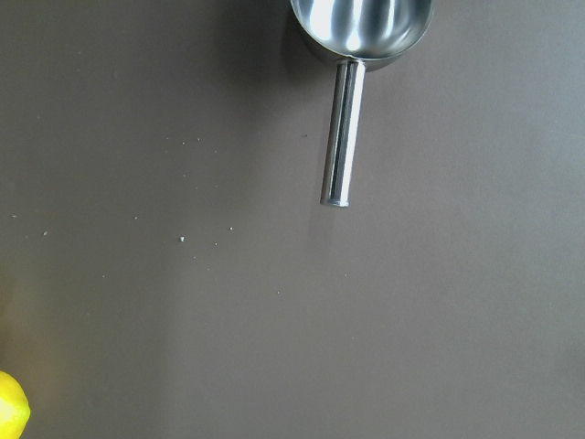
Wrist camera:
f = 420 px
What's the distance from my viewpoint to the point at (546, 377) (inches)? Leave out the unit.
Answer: 13.8
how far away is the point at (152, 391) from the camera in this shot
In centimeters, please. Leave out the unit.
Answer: 32.2
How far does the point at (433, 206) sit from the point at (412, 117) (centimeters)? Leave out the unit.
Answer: 7.0
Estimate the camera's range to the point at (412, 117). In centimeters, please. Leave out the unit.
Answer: 32.2
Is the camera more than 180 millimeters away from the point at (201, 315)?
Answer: yes
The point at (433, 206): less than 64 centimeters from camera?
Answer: yes
